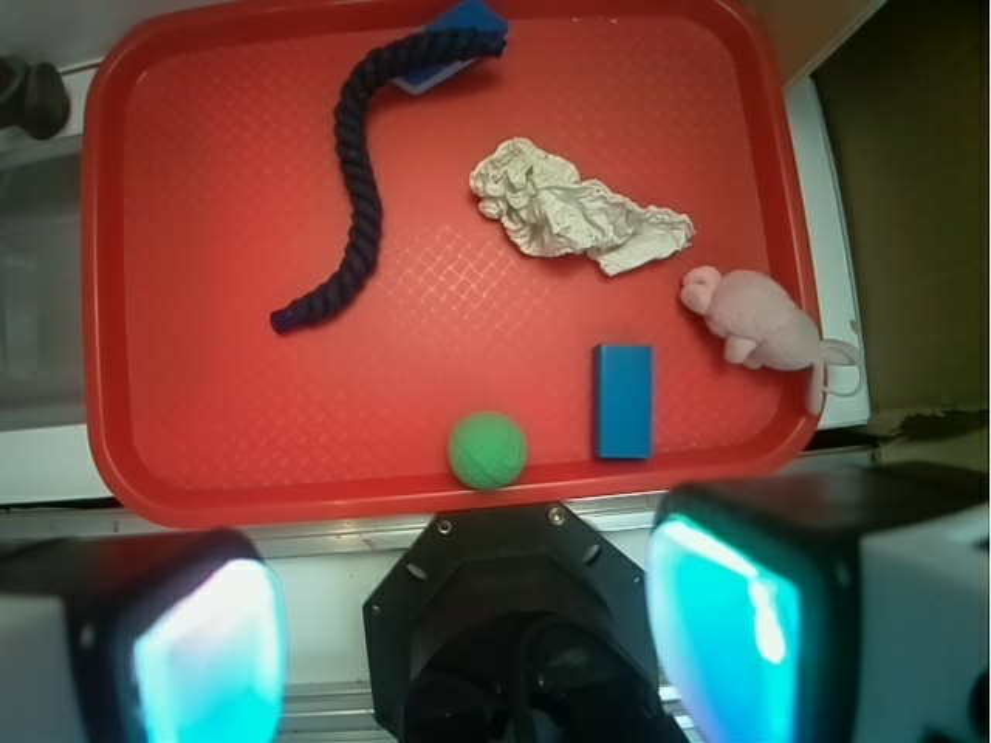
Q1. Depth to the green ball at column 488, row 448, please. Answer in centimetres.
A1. 24.8

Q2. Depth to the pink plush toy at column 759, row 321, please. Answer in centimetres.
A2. 25.2

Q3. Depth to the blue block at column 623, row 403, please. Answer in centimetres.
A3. 26.9

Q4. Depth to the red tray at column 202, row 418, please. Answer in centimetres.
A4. 27.6

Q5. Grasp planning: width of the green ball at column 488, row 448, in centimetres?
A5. 3.9

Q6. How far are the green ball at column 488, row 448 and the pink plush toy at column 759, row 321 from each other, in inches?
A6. 5.9

